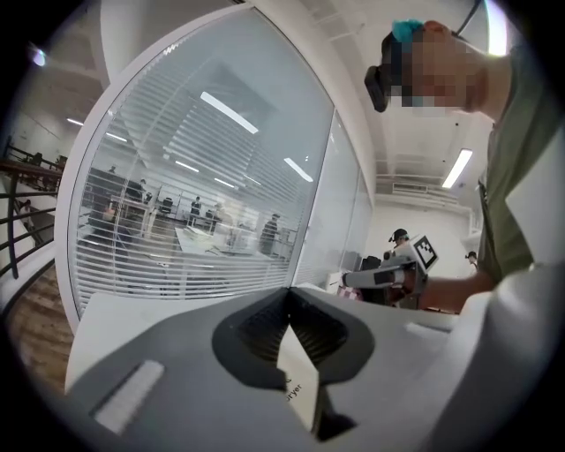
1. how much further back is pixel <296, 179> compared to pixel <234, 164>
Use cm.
26.6 centimetres
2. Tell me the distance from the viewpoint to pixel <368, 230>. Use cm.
297.9 centimetres
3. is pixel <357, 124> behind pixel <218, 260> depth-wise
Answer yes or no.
Yes
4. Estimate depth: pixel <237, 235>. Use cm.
54.0 centimetres
